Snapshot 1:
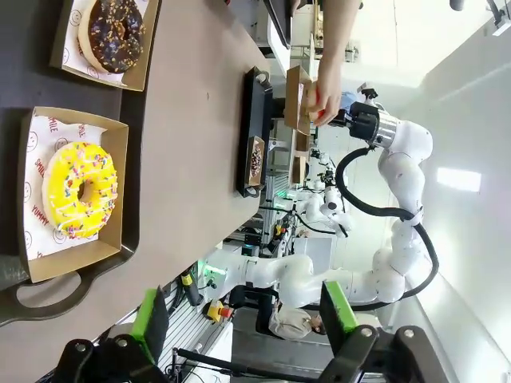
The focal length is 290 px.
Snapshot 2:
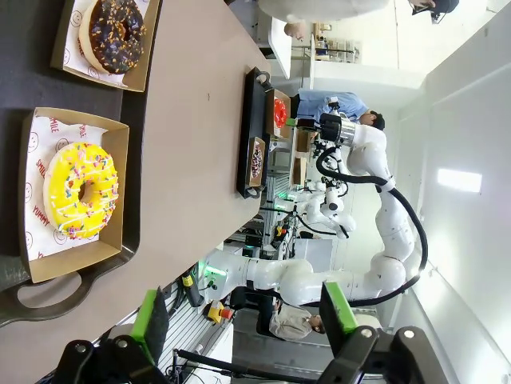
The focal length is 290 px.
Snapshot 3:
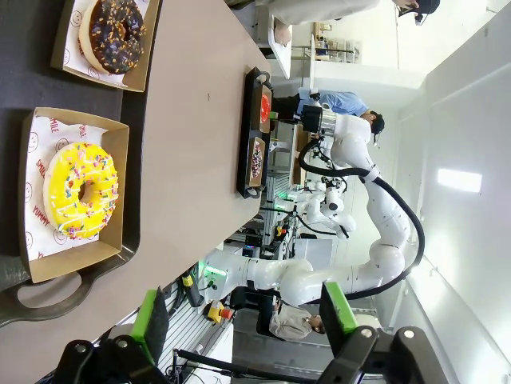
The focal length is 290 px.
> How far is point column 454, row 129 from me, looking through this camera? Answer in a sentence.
Seen from the camera, point column 454, row 129 lies at a depth of 2.71 metres.
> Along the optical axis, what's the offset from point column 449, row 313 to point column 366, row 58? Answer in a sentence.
The difference in camera distance, point column 366, row 58 minus point column 449, row 313, is 1.37 metres.
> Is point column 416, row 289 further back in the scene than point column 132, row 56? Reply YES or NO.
YES.
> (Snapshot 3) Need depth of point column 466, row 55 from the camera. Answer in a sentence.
The range from the camera to point column 466, row 55 is 2.29 metres.
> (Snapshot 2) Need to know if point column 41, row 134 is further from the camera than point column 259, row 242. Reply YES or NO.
NO.
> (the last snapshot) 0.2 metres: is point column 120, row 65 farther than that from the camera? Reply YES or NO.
YES.
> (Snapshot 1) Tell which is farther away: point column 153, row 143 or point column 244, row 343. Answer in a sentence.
Comparing point column 244, row 343 and point column 153, row 143, the more distant object is point column 244, row 343.
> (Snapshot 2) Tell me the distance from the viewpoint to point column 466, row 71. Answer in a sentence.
The depth of point column 466, row 71 is 2.33 metres.
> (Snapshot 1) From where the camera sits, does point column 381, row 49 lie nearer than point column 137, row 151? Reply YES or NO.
NO.
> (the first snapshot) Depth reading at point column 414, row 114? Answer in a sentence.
Along the camera's viewing axis, point column 414, row 114 is 3.82 metres out.
